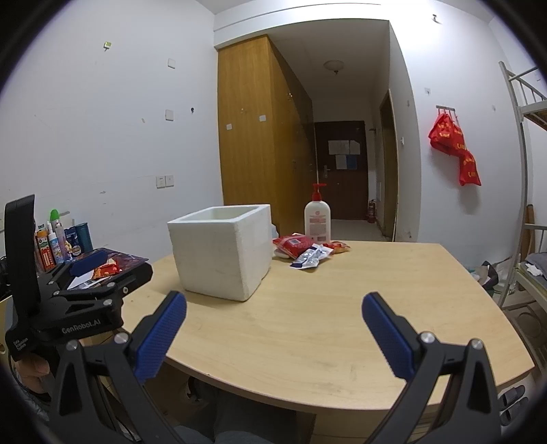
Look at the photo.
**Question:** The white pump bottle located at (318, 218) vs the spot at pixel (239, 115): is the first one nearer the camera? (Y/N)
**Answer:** Y

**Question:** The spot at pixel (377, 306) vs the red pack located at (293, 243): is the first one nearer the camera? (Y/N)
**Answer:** Y

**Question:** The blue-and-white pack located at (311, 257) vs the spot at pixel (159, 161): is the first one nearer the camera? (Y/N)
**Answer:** Y

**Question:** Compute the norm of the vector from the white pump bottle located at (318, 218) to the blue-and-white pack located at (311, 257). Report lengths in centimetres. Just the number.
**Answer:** 14.7

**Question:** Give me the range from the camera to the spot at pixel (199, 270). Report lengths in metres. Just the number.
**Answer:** 0.406

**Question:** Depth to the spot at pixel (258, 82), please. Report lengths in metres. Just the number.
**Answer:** 1.661

